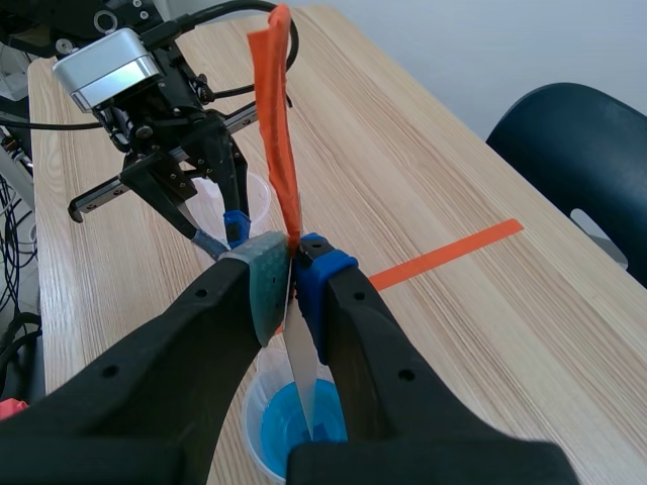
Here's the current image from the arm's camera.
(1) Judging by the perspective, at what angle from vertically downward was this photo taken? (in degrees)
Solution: 36
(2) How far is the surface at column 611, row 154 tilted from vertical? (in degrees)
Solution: 40
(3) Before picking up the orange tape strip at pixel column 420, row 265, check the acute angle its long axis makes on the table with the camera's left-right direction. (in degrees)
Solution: 24
